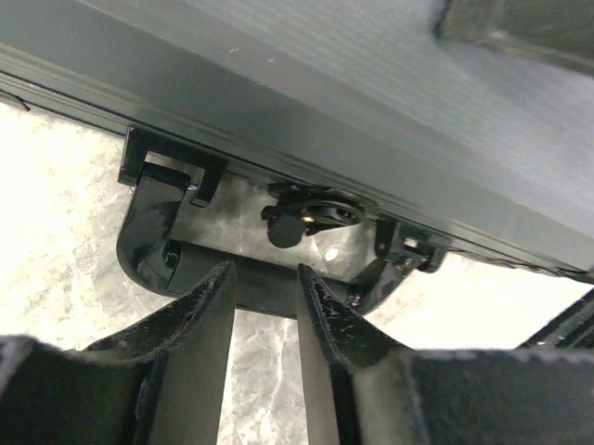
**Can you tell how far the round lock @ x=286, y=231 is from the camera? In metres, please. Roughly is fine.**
0.17

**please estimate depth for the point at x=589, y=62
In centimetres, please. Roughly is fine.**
10

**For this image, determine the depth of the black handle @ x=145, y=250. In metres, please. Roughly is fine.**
0.15

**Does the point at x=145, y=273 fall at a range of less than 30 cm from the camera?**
yes

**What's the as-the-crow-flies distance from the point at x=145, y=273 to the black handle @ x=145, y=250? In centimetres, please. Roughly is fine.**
1

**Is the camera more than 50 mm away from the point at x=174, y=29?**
yes

